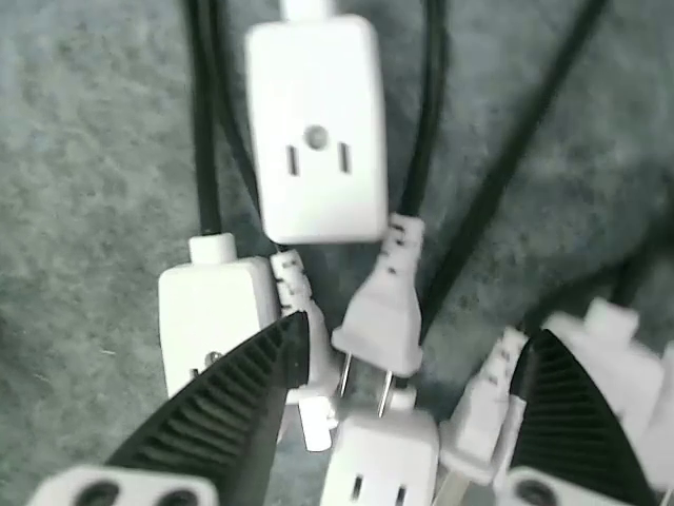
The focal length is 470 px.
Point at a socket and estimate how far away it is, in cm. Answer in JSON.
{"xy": [374, 468], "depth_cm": 12.7}
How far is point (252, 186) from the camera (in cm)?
13.1
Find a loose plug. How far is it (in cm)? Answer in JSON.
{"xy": [379, 317], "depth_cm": 12.2}
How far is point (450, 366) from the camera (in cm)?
14.0
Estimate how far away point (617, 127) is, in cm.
12.4
